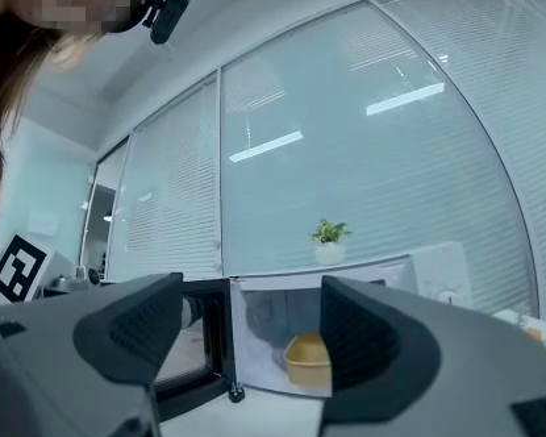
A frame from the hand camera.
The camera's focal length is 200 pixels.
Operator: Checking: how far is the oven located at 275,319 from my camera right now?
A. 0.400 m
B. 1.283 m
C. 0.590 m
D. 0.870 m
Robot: C.
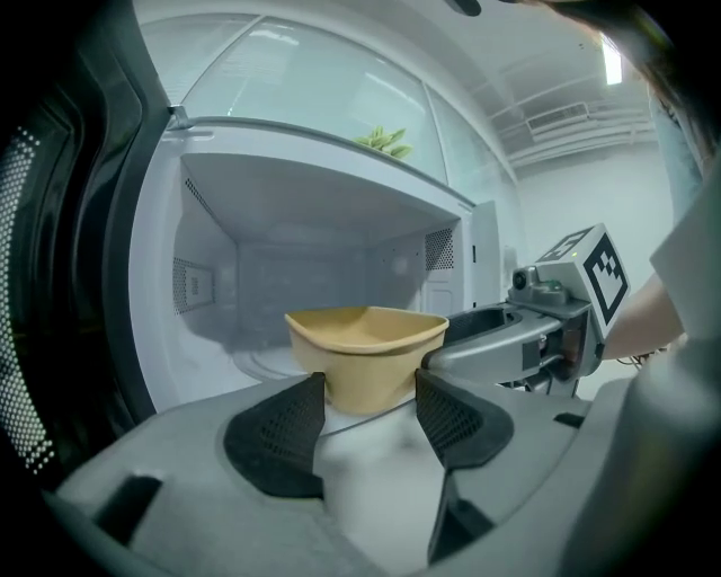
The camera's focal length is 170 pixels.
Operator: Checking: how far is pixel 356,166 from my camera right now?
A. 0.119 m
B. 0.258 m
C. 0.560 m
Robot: A.
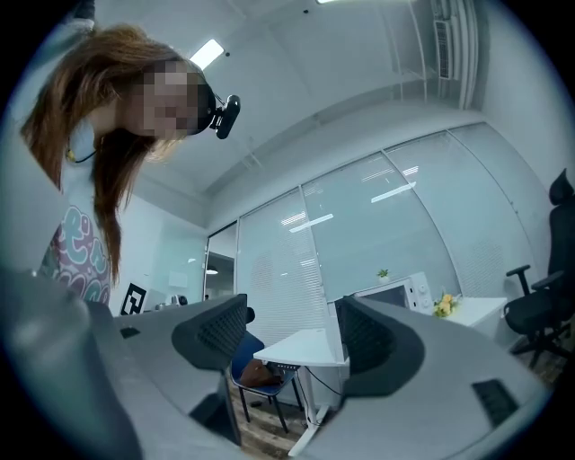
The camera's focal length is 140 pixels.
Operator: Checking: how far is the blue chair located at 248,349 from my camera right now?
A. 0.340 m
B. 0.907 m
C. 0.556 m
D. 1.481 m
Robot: B.
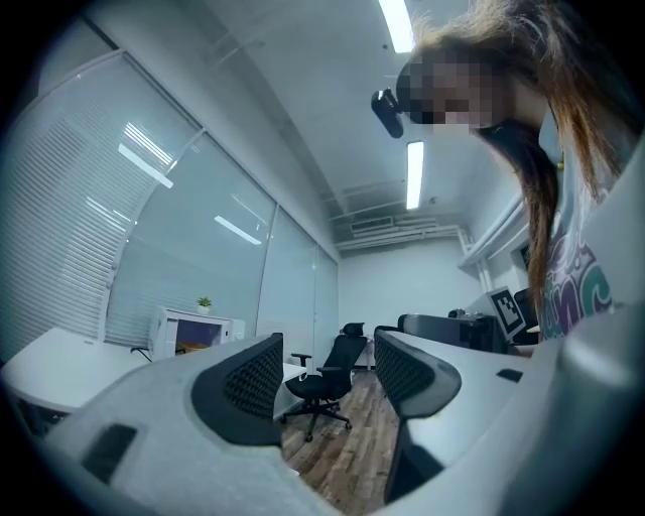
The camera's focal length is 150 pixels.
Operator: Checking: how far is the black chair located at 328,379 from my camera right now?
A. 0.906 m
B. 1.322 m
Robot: B.
